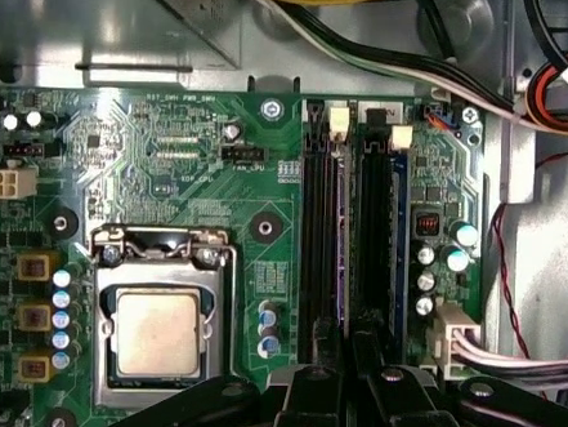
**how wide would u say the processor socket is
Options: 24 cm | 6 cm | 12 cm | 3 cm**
3 cm

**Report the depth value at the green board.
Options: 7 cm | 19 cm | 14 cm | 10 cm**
19 cm

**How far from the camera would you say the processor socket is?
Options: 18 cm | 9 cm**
18 cm

